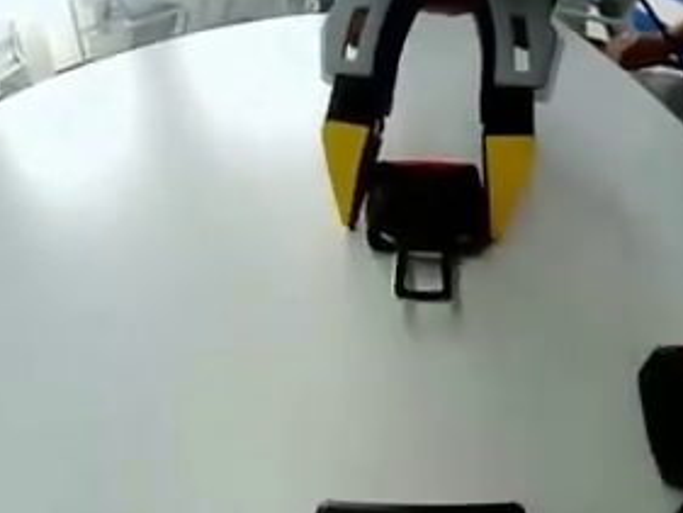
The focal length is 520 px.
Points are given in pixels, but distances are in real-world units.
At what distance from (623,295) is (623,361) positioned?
1.51 inches

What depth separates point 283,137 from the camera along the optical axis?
1.066 feet

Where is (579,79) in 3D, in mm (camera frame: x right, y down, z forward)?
(200, -173, 413)

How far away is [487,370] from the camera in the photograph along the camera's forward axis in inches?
6.59

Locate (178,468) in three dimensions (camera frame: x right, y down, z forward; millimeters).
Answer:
(-54, 64, 149)

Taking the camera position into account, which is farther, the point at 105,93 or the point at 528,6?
the point at 105,93

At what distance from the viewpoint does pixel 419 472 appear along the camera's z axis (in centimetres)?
14.0

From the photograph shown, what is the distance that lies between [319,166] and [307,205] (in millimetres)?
40

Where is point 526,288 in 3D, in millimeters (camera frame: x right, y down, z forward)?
(74, 11, 199)

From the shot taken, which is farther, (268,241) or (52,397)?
(268,241)

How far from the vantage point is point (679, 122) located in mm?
353

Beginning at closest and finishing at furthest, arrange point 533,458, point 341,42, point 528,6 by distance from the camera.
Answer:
point 533,458 → point 528,6 → point 341,42

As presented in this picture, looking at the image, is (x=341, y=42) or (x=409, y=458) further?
(x=341, y=42)

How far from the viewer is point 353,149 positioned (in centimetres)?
22.9

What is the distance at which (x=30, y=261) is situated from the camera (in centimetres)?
25.9

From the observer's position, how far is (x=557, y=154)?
0.955 ft

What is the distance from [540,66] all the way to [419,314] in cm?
12.3

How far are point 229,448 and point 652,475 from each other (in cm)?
13.7

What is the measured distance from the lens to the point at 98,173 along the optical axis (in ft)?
1.081

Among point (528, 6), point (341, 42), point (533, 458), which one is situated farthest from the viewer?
point (341, 42)

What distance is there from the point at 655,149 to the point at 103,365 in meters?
0.348

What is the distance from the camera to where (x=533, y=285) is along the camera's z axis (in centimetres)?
19.9

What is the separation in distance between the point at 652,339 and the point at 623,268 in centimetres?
4.3
